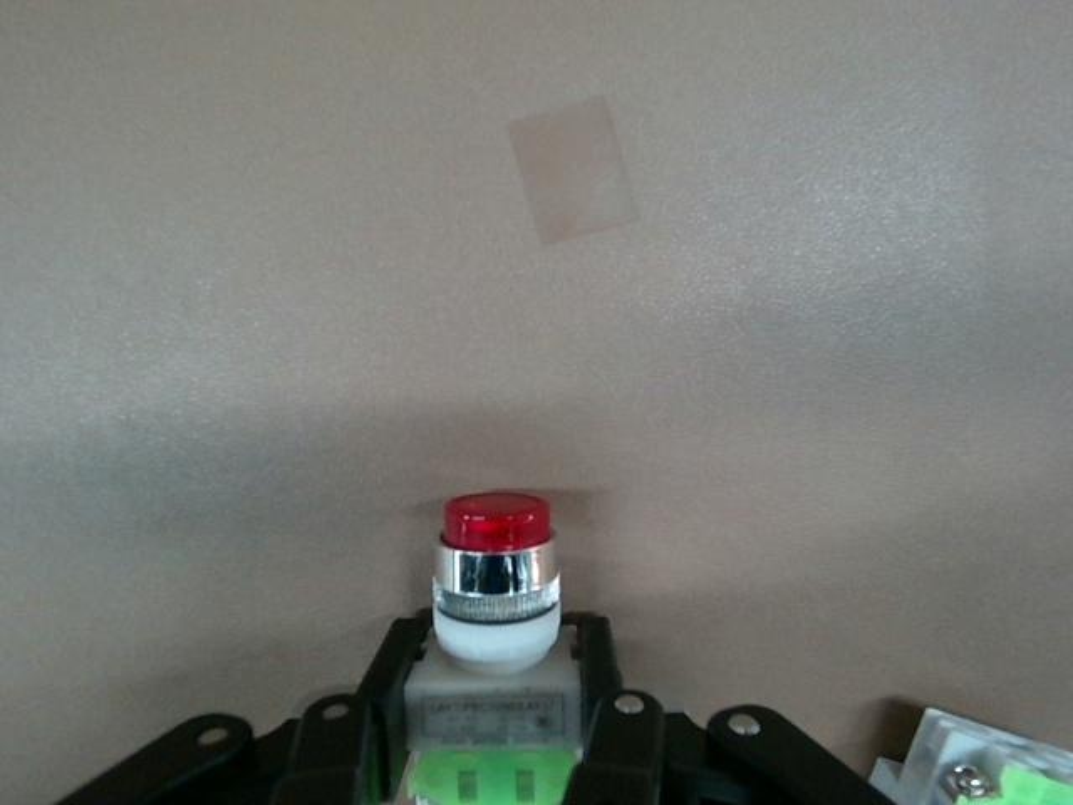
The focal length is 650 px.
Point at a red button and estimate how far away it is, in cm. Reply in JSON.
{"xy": [497, 522], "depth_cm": 13.6}
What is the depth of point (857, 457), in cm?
15.5
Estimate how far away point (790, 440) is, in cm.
15.5
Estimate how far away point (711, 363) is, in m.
0.153
